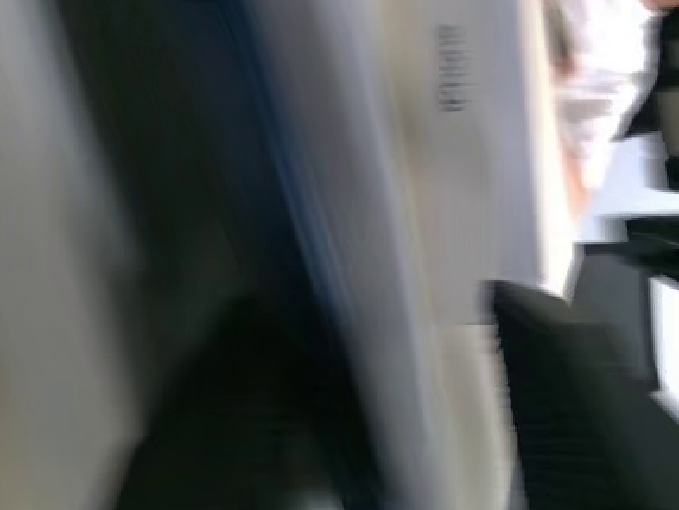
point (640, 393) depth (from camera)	3 in
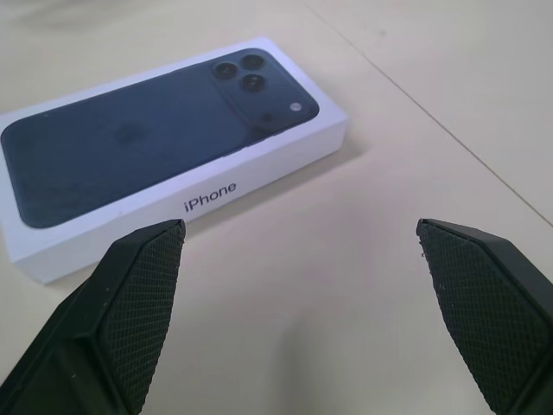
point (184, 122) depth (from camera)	7 in
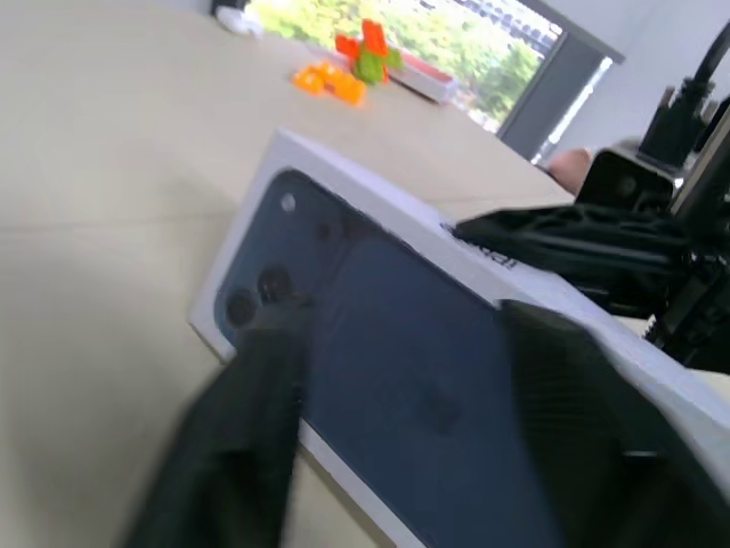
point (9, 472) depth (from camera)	5 in
